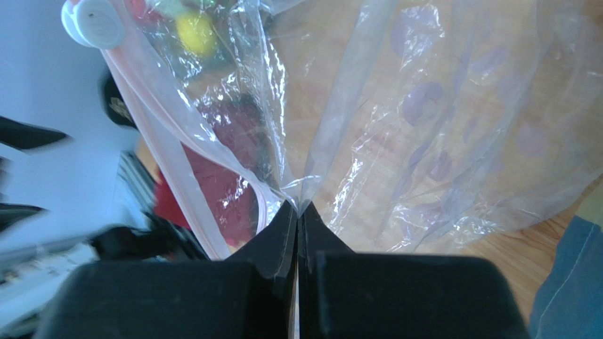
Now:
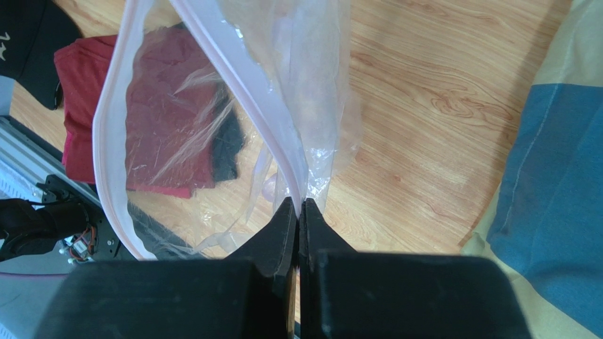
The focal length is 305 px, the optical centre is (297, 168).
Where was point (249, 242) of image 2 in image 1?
on the gripper
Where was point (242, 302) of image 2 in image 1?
on the gripper
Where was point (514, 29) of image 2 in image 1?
[562, 123]
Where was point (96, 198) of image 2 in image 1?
[185, 232]
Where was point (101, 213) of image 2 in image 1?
[187, 245]
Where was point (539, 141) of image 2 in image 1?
[562, 286]
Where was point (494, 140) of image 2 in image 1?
[536, 254]
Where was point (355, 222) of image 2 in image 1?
hidden
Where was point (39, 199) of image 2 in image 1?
[154, 224]
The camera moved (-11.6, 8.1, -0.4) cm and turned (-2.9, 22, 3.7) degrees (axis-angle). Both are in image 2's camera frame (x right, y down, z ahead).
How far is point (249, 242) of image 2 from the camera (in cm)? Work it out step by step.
Same point in image 1: it moves with the camera, so can't triangulate
Depth ≈ 9.0 cm
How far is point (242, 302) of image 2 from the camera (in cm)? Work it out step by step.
Same point in image 1: it moves with the camera, so can't triangulate
Depth ≈ 3.4 cm
